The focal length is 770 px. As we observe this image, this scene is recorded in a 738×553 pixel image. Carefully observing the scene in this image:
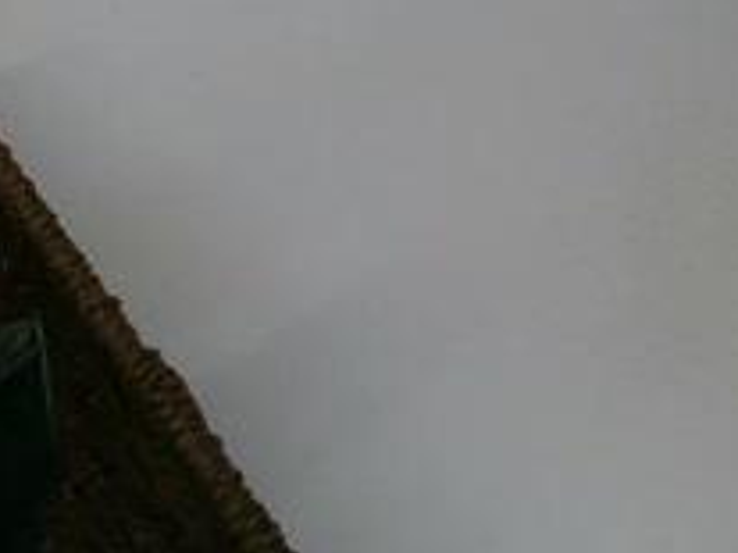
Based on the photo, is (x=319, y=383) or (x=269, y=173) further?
(x=269, y=173)

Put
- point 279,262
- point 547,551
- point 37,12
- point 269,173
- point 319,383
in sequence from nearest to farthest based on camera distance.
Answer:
point 547,551
point 319,383
point 279,262
point 269,173
point 37,12

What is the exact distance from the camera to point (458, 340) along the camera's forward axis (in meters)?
0.266

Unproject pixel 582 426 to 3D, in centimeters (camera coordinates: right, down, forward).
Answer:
(6.9, 4.9, 25.2)

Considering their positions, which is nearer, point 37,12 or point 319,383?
point 319,383

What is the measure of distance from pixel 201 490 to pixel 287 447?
12.3 centimetres

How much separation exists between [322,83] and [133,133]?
0.268 feet

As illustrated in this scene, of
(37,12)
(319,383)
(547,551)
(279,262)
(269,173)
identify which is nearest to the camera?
(547,551)

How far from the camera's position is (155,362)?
12.7 centimetres

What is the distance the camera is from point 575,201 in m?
0.306

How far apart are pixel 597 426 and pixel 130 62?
23.8 cm

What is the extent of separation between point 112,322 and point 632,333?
0.198 metres

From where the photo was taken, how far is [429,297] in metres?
0.275

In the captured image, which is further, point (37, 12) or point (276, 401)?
point (37, 12)

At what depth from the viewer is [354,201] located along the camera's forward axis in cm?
29.7

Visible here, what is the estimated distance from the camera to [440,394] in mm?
254

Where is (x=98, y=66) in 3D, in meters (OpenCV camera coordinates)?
(-0.116, -0.090, 0.327)

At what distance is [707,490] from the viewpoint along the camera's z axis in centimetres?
24.3

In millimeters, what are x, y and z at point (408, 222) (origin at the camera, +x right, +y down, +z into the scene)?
(14, -20, 293)

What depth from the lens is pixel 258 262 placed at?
278 mm

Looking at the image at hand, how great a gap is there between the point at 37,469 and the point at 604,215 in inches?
10.16

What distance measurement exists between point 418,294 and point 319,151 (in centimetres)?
7.5

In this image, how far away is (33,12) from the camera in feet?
1.124
